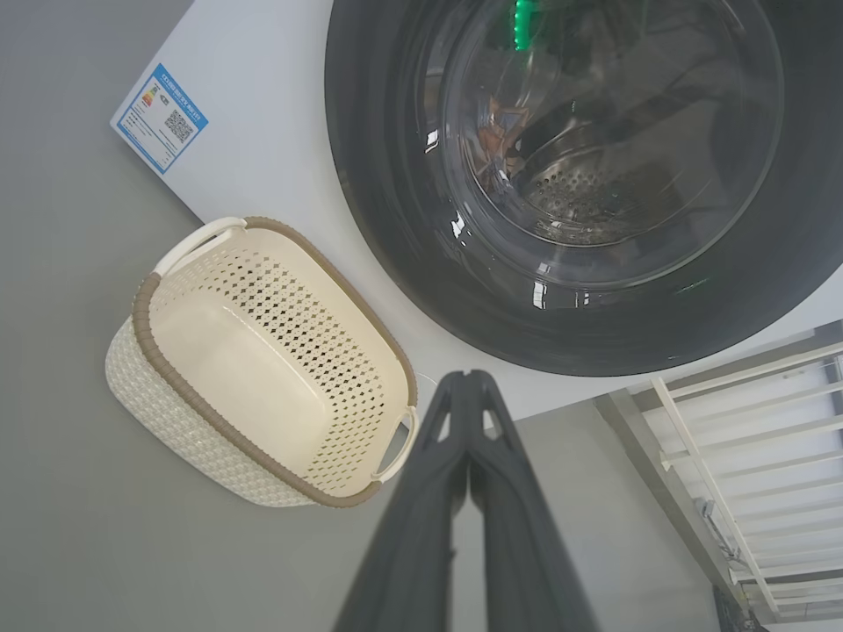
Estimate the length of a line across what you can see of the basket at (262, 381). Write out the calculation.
Real size ≈ 23.9 cm
Edge pixels: (185, 459), (354, 290)
Size in the image = √((354 - 185)² + (459 - 290)²) = 239 px
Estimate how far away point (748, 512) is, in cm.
171.3
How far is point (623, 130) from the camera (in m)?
0.408
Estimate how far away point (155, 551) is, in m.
0.364
